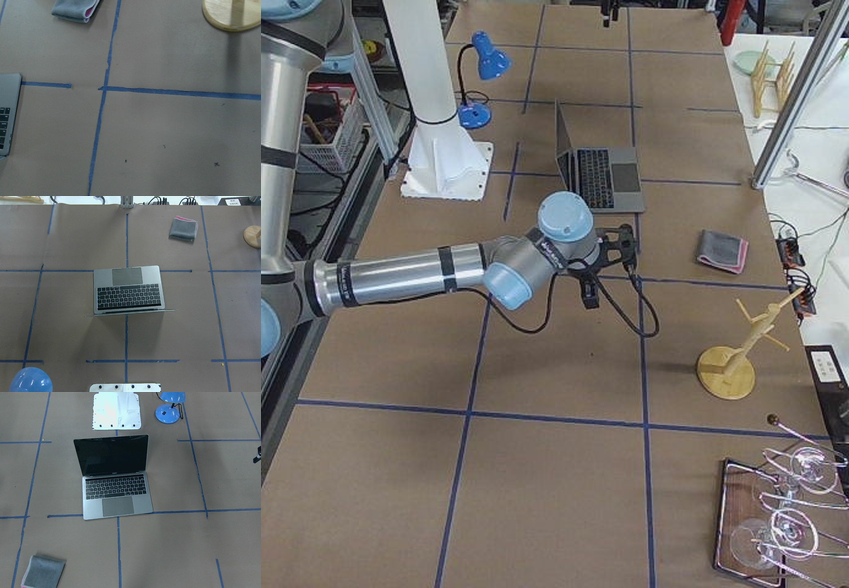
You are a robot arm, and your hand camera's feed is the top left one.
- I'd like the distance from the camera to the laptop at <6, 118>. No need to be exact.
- around 0.48 meters
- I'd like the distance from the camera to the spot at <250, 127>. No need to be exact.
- around 0.33 meters
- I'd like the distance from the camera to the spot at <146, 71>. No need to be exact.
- around 0.40 meters
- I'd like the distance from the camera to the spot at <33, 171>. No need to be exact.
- around 0.44 meters
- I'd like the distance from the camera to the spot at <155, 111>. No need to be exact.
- around 0.38 meters
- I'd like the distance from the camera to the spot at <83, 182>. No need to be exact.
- around 0.39 meters
